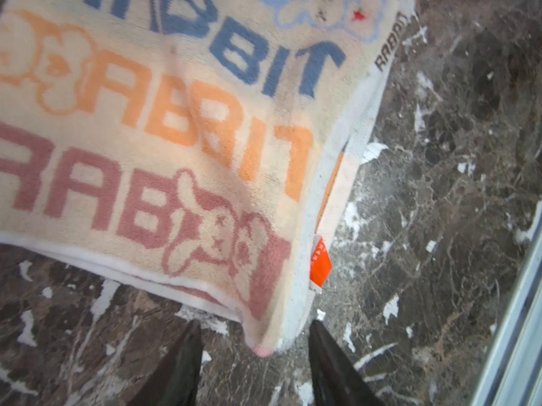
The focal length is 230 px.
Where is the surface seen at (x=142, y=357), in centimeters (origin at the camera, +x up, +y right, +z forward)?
(-9.5, -8.5, 14.3)

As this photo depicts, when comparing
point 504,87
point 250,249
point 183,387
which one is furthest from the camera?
point 504,87

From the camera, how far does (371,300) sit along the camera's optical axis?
17.5 centimetres

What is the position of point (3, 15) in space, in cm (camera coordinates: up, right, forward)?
(10.5, -15.9, 12.3)

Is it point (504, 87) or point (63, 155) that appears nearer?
point (63, 155)

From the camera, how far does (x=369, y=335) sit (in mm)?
175

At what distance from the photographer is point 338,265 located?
171 millimetres

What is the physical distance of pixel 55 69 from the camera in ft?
0.420

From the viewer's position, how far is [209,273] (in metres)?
0.146

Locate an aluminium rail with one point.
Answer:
(536, 280)

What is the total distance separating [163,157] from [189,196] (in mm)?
29

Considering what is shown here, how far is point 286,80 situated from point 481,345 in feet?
0.791

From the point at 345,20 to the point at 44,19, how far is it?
191 mm

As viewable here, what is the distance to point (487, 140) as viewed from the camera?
7.81 inches

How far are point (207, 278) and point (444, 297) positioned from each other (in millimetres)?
181

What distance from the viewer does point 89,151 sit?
0.432 feet

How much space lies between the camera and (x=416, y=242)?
18.4 cm
